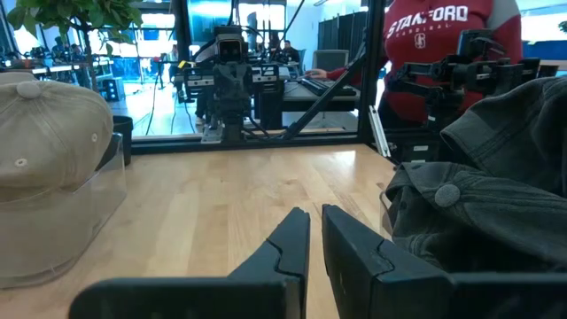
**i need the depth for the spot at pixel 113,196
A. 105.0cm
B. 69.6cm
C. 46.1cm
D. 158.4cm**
C. 46.1cm

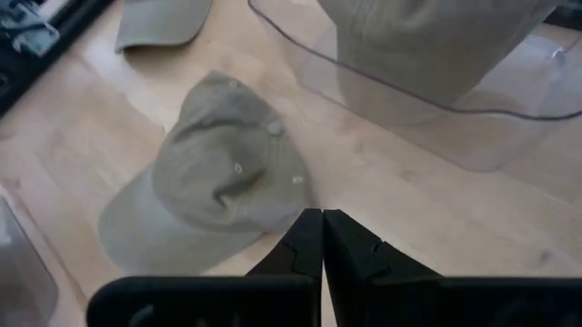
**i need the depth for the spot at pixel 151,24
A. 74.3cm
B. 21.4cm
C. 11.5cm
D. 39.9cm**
D. 39.9cm

